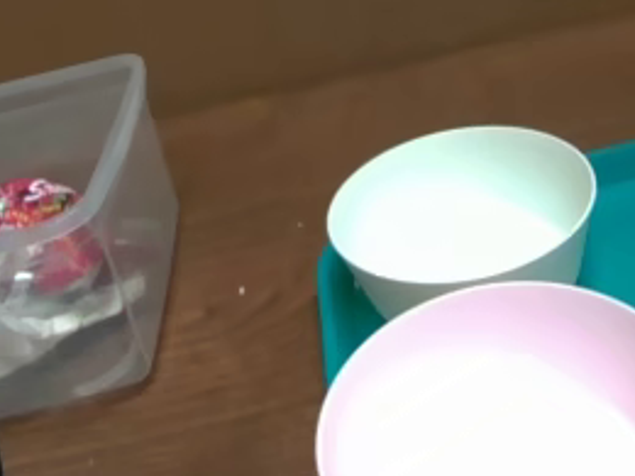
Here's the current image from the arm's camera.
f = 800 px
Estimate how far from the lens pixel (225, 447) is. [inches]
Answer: 13.1
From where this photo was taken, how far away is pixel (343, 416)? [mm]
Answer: 270
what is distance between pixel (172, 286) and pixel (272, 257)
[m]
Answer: 0.056
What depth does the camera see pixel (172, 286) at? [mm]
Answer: 439
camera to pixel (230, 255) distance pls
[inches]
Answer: 17.7
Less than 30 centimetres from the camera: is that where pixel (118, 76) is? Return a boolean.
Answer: false
